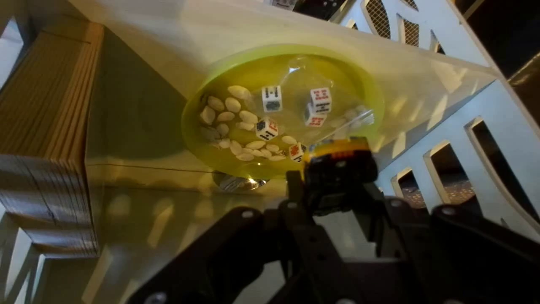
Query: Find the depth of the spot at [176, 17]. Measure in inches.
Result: 8.1 in
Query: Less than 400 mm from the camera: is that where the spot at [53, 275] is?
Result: yep
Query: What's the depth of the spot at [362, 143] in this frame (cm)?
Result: 14.8 cm
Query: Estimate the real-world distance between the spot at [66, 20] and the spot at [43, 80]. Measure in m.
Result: 0.051 m
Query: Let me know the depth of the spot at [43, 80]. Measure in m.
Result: 0.171 m
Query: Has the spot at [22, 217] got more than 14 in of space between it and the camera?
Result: nope
